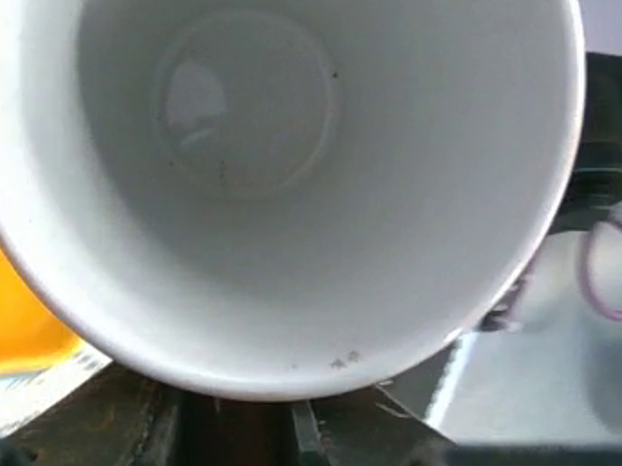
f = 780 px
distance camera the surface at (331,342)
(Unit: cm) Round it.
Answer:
10 centimeters
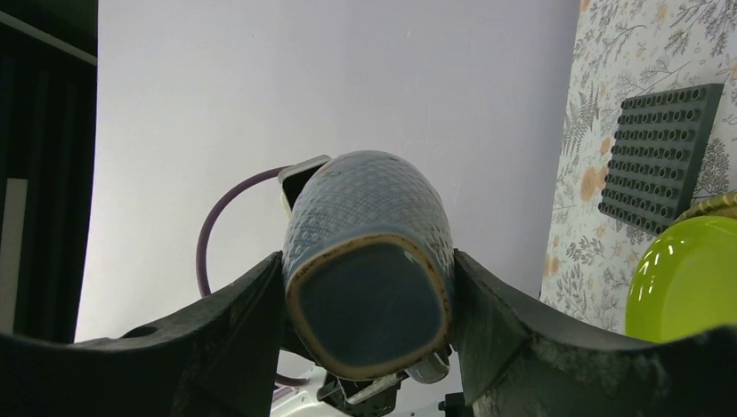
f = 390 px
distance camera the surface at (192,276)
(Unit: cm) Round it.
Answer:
79 centimeters
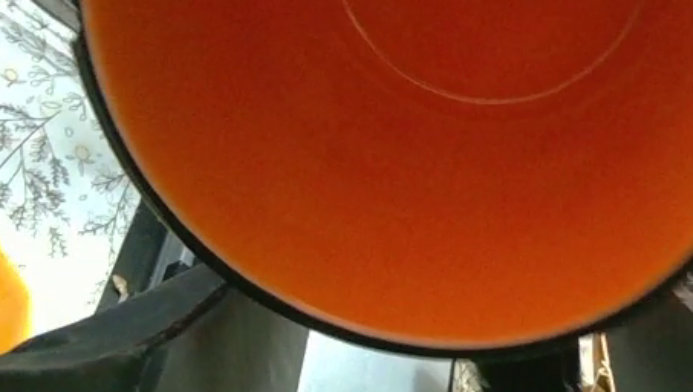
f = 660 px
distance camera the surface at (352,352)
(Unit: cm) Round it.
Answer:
57 centimeters
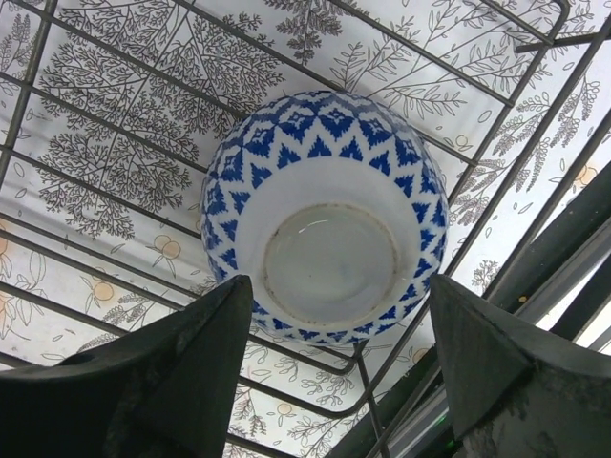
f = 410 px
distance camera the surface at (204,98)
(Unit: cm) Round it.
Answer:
19 centimeters
